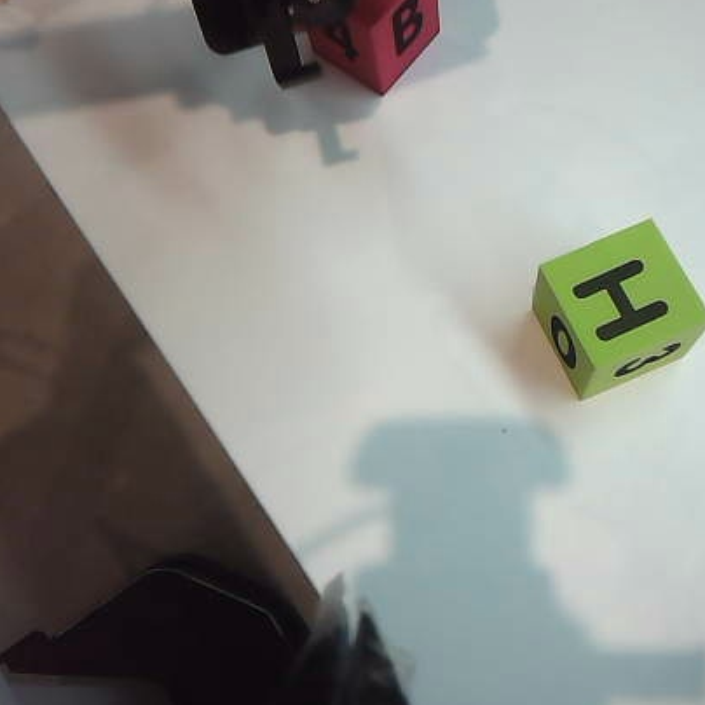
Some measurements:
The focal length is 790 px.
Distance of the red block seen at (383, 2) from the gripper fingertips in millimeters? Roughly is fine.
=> 338
